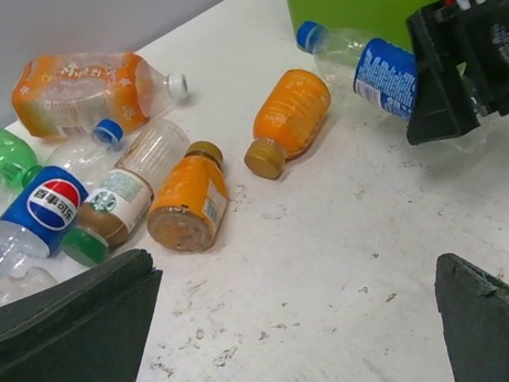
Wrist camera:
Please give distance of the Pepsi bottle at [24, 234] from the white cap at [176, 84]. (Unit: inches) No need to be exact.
10

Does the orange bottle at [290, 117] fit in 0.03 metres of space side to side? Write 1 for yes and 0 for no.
0

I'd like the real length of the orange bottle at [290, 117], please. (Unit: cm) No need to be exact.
12

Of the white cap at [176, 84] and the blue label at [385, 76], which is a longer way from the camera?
white cap

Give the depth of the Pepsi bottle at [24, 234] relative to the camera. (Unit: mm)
444

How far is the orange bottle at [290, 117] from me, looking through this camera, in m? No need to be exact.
0.49

